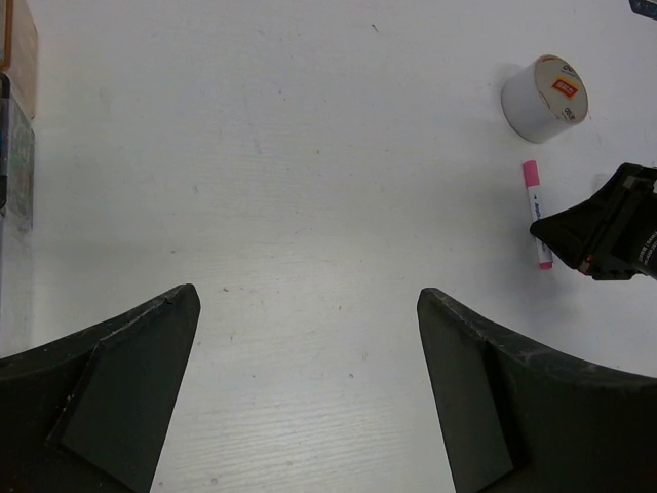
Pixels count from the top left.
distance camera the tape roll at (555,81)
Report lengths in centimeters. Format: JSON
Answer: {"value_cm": 47.1}
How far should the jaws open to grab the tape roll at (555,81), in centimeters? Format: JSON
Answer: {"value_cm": 9.8}
